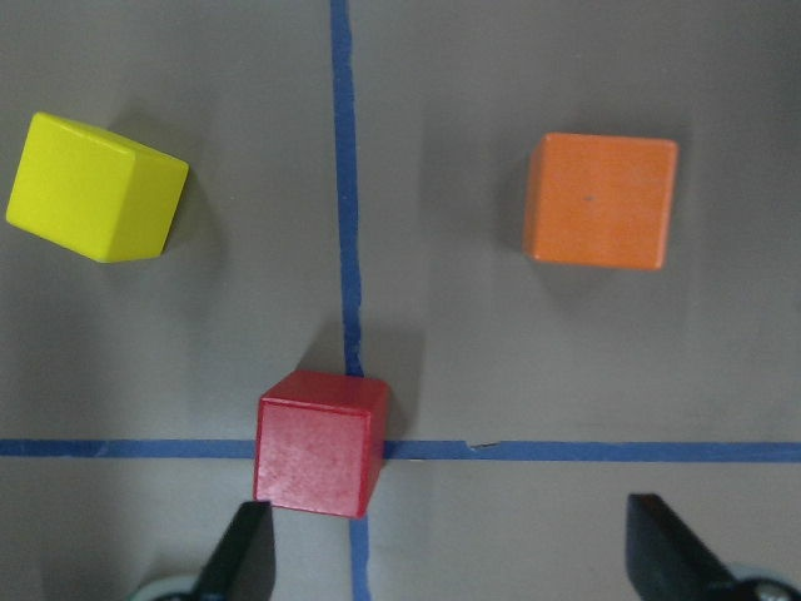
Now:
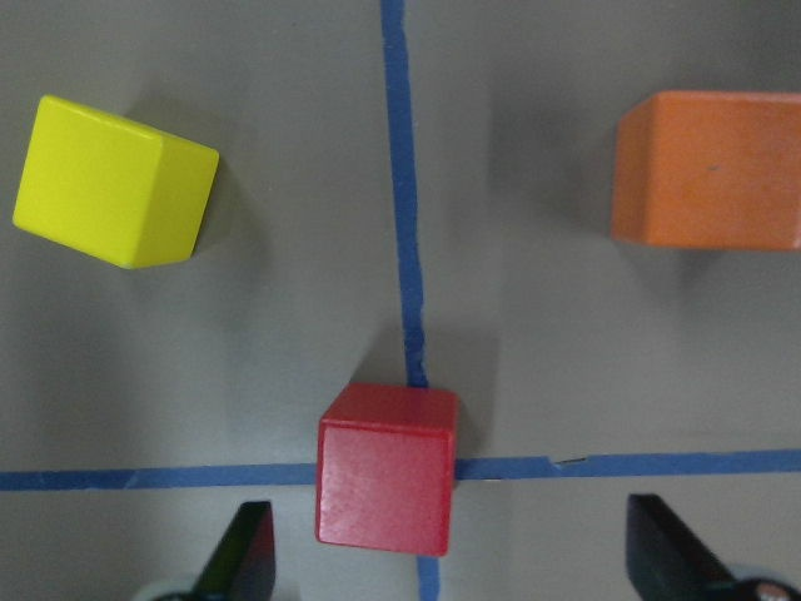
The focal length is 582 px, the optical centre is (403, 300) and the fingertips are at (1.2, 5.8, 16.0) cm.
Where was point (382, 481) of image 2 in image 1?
[311, 452]
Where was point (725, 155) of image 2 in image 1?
[598, 188]
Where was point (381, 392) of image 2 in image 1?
[321, 379]
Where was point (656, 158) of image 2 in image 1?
[542, 188]
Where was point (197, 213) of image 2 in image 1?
[167, 216]
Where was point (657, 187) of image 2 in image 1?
[543, 212]
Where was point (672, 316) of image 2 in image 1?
[572, 322]
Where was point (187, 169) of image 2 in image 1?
[157, 179]
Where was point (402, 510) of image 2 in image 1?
[327, 477]
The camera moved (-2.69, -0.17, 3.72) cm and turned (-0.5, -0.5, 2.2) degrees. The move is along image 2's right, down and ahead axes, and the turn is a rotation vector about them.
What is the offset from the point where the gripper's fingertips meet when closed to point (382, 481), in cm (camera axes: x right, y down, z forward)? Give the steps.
Match in image 1: (311, 452)
Lens distortion: small
With the camera's turn undone = (311, 452) rotated by (0.5, 0.5, -2.2) degrees = (322, 450)
Shift in x = 322 − 382 = -60 px
Pixels from centre = 322 − 403 = -81 px
Depth = (focal length × move right − pixels from centre × move ahead) / shift = (582 × (-2.69) − (-81) × 3.72) / (-60) = (-1565.58 − (-301.32)) / (-60) = -1264.26 / (-60) = 21.1 cm
Right of the camera = (x − centre x) × depth / focal length = (382 − 403) × 21.1 / 582 = -0.8 cm
Down from the camera = (y − centre y) × depth / focal length = (481 − 300) × 21.1 / 582 = 6.6 cm
Offset = (right, down, depth) − fingertips = (-0.8, 6.6, 21.1) − (1.2, 5.8, 16.0) = (-2.0, 0.8, 5.1) cm
Would the fingertips close on that exact spot? no
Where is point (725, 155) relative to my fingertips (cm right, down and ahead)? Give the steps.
Match in image 1: (598, 188)
Lens distortion: small
With the camera's turn undone = (598, 188) rotated by (0.5, 0.5, -2.2) degrees = (599, 175)
Shift in x = 599 − 725 = -126 px
Pixels from centre = 599 − 403 = 196 px
Depth = (focal length × move right − pixels from centre × move ahead) / shift = (582 × (-2.69) − 196 × 3.72) / (-126) = (-1565.58 − 729.12) / (-126) = -2294.7 / (-126) = 18.2 cm
Right of the camera = (x − centre x) × depth / focal length = (725 − 403) × 18.2 / 582 = 10.1 cm
Down from the camera = (y − centre y) × depth / focal length = (155 − 300) × 18.2 / 582 = -4.5 cm
Offset = (right, down, depth) − fingertips = (10.1, -4.5, 18.2) − (1.2, 5.8, 16.0) = (8.9, -10.3, 2.2) cm
Would the fingertips close on that exact spot? no
